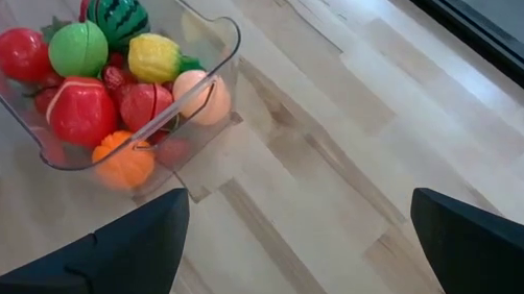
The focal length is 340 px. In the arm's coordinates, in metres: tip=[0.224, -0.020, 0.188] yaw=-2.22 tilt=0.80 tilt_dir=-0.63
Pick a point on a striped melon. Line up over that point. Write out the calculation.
Striped melon: pixel (116, 10)
Going straight down, the gripper lands at: (293, 267)
Error right in the picture ≈ -0.174 m
Error up in the picture ≈ 0.233 m
Picture right, in the arm's axes = (cos(yaw), sin(yaw)) = (cos(-2.22), sin(-2.22)) = (-0.605, -0.797)
Picture up, in the arm's axes = (-sin(yaw), cos(yaw)) = (0.797, -0.605)
Move = error right × picture right + error up × picture up = -0.174 × (-0.605, -0.797) + 0.233 × (0.797, -0.605) = (0.291, -0.002) m
New position = tip + move = (0.224, -0.020) + (0.291, -0.002) = (0.515, -0.022) m
Length of the move = √(0.291² + (-0.002)²) = 0.291 m
Lined up to begin with (within 0.02 m)? 0.291 ≥ 0.02, so no
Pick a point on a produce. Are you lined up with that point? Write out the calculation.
Produce: pixel (81, 115)
Going straight down, the gripper lands at: (293, 267)
Error right in the picture ≈ -0.182 m
Error up in the picture ≈ 0.117 m
Picture right, in the arm's axes = (cos(yaw), sin(yaw)) = (cos(-2.22), sin(-2.22)) = (-0.605, -0.797)
Picture up, in the arm's axes = (-sin(yaw), cos(yaw)) = (0.797, -0.605)
Move = error right × picture right + error up × picture up = -0.182 × (-0.605, -0.797) + 0.117 × (0.797, -0.605) = (0.203, 0.074) m
New position = tip + move = (0.224, -0.020) + (0.203, 0.074) = (0.427, 0.054) m
Length of the move = √(0.203² + 0.074²) = 0.216 m
Lined up (within 0.02 m)? 0.216 ≥ 0.02, so no
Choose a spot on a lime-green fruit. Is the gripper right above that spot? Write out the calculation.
Lime-green fruit: pixel (78, 45)
Going straight down, the gripper lands at: (293, 267)
Error right in the picture ≈ -0.197 m
Error up in the picture ≈ 0.185 m
Picture right, in the arm's axes = (cos(yaw), sin(yaw)) = (cos(-2.22), sin(-2.22)) = (-0.605, -0.797)
Picture up, in the arm's axes = (-sin(yaw), cos(yaw)) = (0.797, -0.605)
Move = error right × picture right + error up × picture up = -0.197 × (-0.605, -0.797) + 0.185 × (0.797, -0.605) = (0.267, 0.045) m
New position = tip + move = (0.224, -0.020) + (0.267, 0.045) = (0.491, 0.025) m
Length of the move = √(0.267² + 0.045²) = 0.271 m
Lined up (within 0.02 m)? 0.271 ≥ 0.02, so no
